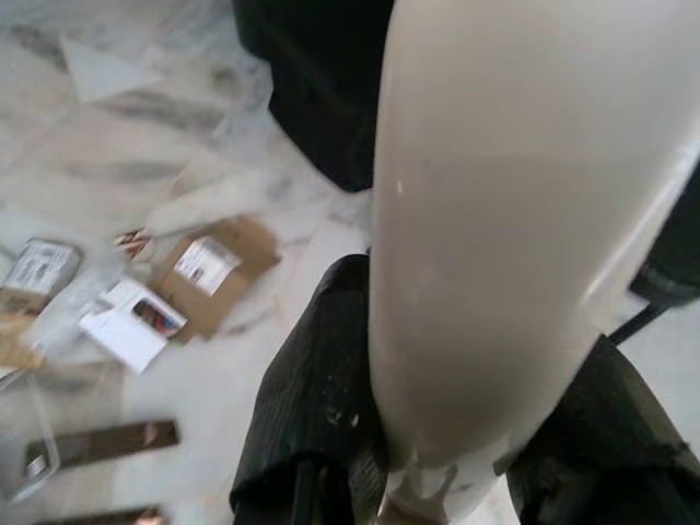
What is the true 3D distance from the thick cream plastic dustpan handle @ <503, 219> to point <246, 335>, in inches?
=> 30.2 inches
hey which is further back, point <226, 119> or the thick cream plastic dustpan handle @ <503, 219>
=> Point <226, 119>
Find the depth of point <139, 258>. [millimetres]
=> 815 millimetres
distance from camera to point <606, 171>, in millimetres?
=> 64 millimetres
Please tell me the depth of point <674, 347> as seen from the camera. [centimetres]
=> 88.1 centimetres
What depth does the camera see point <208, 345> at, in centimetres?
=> 77.4 centimetres
